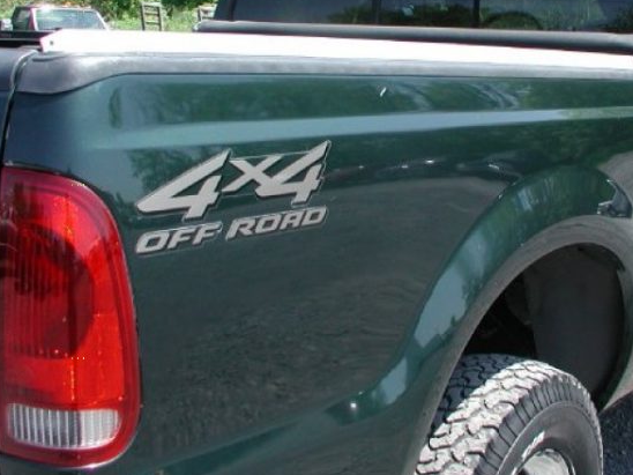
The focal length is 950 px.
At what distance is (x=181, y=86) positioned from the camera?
149 cm

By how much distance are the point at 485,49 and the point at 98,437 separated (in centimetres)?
181

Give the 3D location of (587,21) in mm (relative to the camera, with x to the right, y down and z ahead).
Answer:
(922, -736, 3145)

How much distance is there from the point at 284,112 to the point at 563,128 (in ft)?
2.99

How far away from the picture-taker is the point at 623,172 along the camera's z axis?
247 centimetres

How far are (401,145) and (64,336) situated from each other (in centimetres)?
72

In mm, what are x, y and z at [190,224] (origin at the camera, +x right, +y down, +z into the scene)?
(-195, -20, 1493)

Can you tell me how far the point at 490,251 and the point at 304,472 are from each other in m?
0.62

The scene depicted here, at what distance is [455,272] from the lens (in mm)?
1952

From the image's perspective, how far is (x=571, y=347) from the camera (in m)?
2.74

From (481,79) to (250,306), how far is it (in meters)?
0.79

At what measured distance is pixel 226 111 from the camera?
154cm

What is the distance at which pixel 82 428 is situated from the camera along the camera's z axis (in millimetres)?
1477

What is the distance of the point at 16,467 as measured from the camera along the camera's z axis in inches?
59.3

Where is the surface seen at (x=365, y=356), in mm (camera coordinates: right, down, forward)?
(93, 224, 1799)

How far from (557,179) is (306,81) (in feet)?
2.73

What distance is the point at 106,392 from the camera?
1.48 metres

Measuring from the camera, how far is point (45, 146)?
1394 millimetres

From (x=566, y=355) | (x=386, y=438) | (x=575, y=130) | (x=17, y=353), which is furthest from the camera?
(x=566, y=355)

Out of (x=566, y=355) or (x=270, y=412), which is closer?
(x=270, y=412)

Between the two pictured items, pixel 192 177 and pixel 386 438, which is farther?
pixel 386 438

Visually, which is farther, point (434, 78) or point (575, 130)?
point (575, 130)

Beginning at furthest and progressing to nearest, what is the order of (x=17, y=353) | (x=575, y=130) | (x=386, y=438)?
(x=575, y=130) > (x=386, y=438) > (x=17, y=353)
